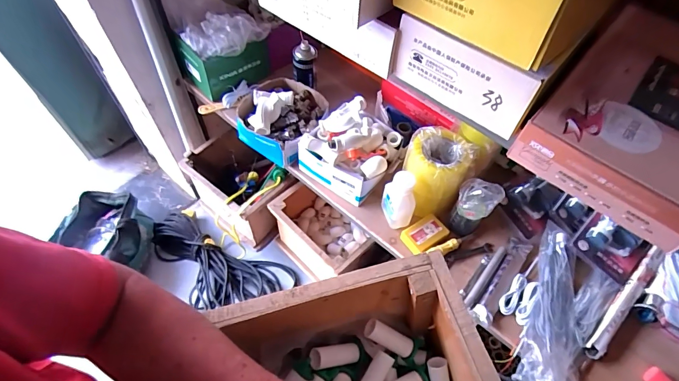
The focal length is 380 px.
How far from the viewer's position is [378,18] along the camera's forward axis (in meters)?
0.444

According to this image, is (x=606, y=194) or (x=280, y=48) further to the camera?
(x=280, y=48)

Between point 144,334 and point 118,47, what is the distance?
0.983 metres

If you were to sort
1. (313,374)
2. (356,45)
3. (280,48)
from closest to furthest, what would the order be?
(313,374) → (356,45) → (280,48)

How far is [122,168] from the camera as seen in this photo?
1843 mm

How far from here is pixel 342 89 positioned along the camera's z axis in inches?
45.55

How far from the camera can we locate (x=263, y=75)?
1175 millimetres

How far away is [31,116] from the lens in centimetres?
158.2

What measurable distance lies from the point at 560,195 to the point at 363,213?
0.474m

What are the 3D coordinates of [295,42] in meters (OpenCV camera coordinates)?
(-0.113, -0.389, 1.013)

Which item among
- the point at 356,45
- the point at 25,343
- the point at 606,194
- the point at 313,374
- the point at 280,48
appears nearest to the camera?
the point at 25,343

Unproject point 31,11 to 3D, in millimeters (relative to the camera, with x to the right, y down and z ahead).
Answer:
(-921, -538, 1201)

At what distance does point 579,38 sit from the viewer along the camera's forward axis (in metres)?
0.400

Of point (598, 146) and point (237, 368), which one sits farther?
point (598, 146)

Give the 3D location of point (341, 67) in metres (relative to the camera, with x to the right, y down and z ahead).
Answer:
(0.008, -0.383, 1.189)

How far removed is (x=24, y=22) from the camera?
1245 millimetres

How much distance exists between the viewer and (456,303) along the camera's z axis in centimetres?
35.8

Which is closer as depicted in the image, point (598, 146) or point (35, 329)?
point (35, 329)

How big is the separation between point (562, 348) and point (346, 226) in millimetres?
739

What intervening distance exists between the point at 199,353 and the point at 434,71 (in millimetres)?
372

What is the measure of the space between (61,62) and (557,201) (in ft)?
5.347

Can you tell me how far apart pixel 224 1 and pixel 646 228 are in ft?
3.740

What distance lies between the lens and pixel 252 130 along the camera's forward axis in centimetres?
95.1
